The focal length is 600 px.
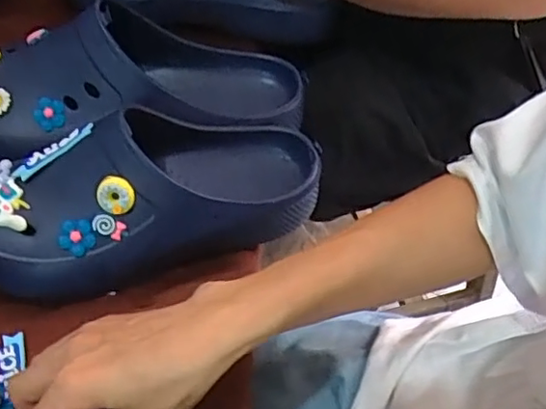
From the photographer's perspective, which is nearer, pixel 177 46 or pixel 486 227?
pixel 486 227

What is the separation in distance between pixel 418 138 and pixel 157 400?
0.384 metres

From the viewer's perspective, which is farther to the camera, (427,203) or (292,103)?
(292,103)

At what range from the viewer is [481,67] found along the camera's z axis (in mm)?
559

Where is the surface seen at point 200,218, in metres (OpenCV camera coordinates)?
(-0.050, 0.010, 0.410)

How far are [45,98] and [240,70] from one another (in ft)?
0.559

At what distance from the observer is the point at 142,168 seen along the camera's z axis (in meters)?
0.383

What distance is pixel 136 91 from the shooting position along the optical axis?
45.2 cm

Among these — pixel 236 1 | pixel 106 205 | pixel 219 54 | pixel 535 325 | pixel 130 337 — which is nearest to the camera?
pixel 130 337

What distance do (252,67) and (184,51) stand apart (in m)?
0.060

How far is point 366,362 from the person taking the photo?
48.0 cm

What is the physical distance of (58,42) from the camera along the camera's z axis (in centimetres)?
46.5

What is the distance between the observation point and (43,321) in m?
0.403

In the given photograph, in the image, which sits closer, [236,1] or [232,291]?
[232,291]

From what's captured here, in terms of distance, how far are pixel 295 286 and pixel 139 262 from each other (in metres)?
0.130

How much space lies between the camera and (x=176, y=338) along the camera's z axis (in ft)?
1.015

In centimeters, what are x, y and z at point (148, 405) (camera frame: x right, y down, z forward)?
(-6.5, 10.6, 30.3)

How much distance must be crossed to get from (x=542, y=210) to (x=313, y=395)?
0.227 meters

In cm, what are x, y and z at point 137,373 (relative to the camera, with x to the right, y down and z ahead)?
(-7.0, 8.7, 29.9)

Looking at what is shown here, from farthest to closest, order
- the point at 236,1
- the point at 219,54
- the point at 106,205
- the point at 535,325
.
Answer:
1. the point at 236,1
2. the point at 219,54
3. the point at 535,325
4. the point at 106,205

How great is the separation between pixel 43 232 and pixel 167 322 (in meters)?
0.130

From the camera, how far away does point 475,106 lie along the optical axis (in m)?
0.579

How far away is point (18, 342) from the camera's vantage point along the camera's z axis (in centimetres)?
38.4
